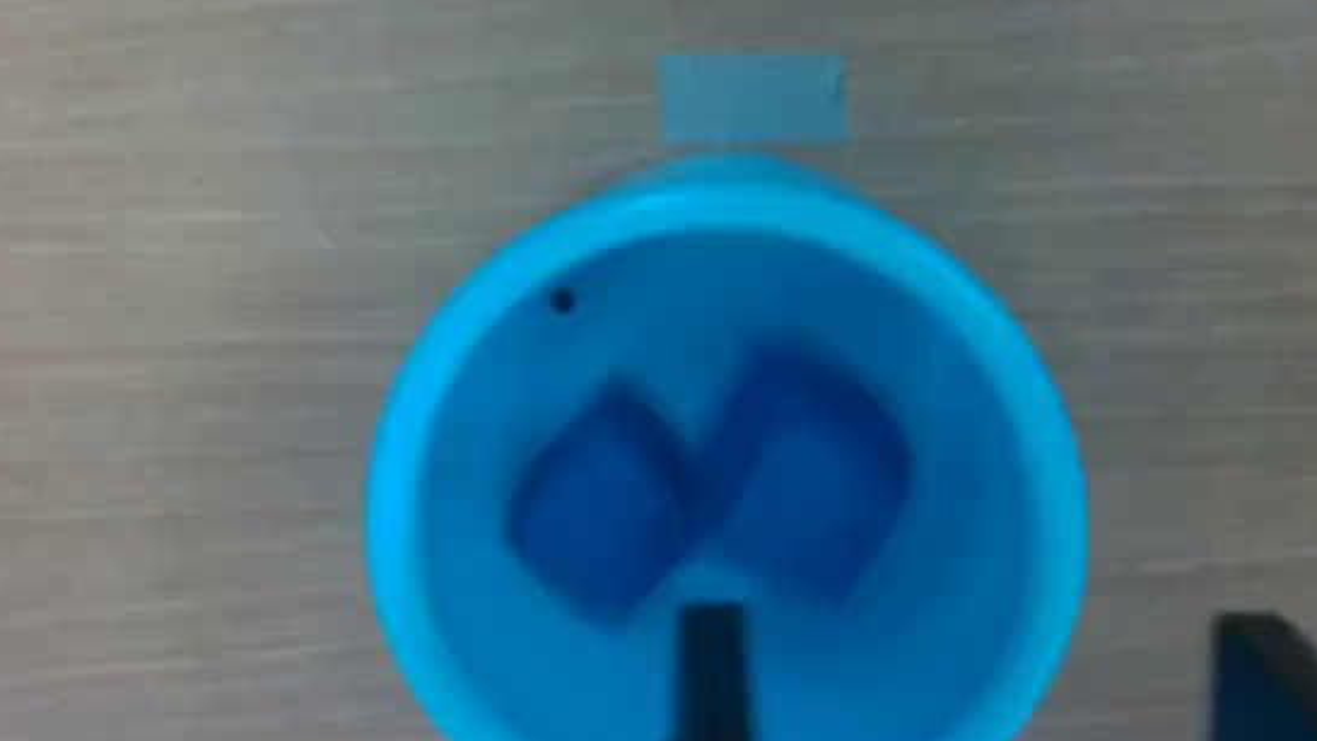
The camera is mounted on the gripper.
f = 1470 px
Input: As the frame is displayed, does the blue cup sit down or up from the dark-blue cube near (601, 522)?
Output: up
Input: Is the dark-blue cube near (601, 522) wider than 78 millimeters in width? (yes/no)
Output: No.
